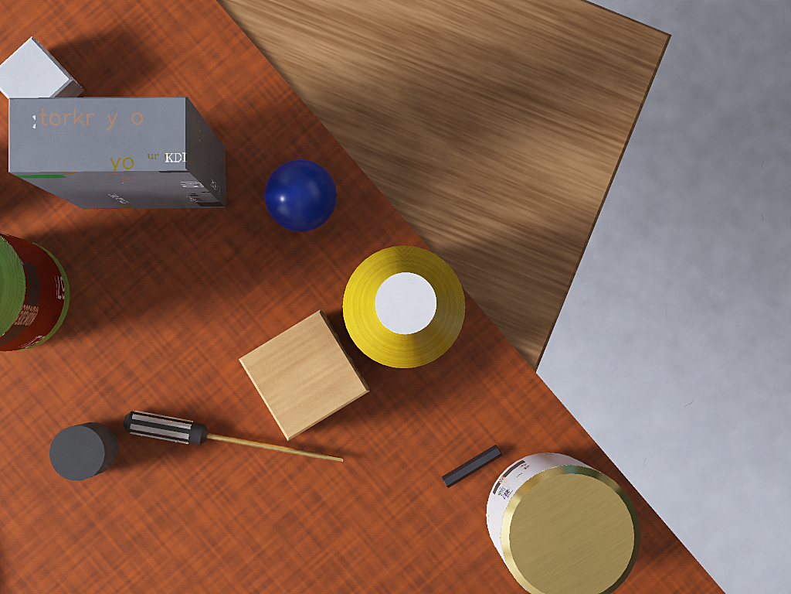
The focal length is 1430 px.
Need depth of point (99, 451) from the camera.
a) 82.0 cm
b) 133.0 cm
a)
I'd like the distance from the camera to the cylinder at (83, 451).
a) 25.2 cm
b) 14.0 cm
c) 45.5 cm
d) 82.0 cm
d)
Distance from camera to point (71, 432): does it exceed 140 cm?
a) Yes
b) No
b)
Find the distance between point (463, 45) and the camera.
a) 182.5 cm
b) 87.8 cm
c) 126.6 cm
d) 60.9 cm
b)
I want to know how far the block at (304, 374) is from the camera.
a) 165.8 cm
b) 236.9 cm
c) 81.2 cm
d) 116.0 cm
c)
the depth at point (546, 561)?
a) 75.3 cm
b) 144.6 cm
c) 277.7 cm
a)
